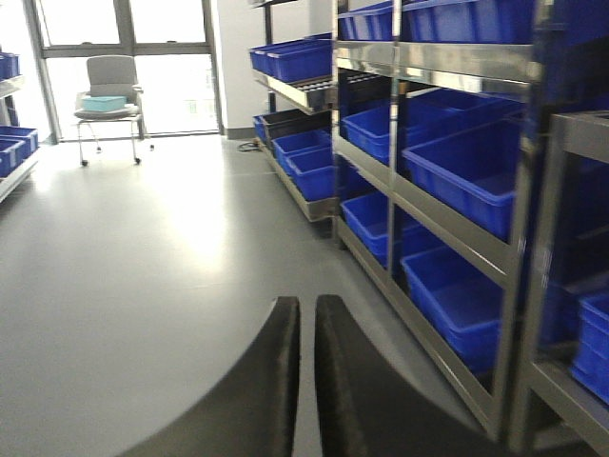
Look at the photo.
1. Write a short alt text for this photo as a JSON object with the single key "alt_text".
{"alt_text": "A room with a smooth grey floor, metal shelves of blue bins along the sides, and a wheeled chair by a bright window."}
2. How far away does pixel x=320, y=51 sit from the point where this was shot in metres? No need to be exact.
2.6 m
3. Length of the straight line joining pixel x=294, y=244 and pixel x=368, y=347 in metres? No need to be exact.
2.4 m
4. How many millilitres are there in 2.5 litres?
2500 millilitres
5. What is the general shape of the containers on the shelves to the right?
They are rectangular with open tops.
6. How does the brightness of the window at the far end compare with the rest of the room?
Much brighter, nearly washed out
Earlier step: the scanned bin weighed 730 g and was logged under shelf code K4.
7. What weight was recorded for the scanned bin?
The scanned bin weighed 730 g.
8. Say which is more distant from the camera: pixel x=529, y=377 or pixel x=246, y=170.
pixel x=246, y=170
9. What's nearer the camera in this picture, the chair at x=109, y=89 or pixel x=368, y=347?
pixel x=368, y=347
